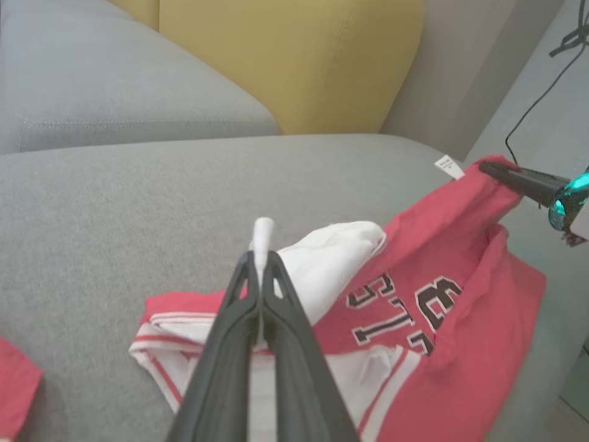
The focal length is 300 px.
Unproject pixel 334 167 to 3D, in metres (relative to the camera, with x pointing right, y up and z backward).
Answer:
(0.057, 0.077, -0.448)

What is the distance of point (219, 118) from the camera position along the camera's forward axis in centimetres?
62.4

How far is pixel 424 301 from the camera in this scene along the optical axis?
0.899 feet

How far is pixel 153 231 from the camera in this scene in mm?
245

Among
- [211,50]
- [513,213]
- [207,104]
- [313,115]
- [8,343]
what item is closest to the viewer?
[8,343]

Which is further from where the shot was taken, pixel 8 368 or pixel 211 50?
pixel 211 50

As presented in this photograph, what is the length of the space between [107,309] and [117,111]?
45.2cm

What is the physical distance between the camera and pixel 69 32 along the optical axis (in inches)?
30.10

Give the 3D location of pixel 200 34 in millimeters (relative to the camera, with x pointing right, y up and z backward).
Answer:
(-328, 655, -1035)

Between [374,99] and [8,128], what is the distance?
0.781m

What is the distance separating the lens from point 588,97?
0.790 metres

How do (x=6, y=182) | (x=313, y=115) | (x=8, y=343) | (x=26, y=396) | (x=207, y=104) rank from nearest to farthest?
1. (x=26, y=396)
2. (x=8, y=343)
3. (x=6, y=182)
4. (x=207, y=104)
5. (x=313, y=115)

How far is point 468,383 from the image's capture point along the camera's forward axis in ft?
0.755

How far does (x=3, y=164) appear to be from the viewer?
27.0 cm

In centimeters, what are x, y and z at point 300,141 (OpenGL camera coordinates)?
(1.0, 13.2, -51.3)

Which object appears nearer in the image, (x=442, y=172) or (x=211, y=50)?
(x=442, y=172)

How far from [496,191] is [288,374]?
1.239 ft

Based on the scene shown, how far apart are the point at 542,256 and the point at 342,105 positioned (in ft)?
1.663

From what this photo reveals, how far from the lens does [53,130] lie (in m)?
0.437

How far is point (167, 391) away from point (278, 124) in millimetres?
733

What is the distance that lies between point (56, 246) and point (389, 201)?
1.195ft

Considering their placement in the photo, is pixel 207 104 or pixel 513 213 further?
pixel 207 104

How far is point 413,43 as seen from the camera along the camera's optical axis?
2.523ft
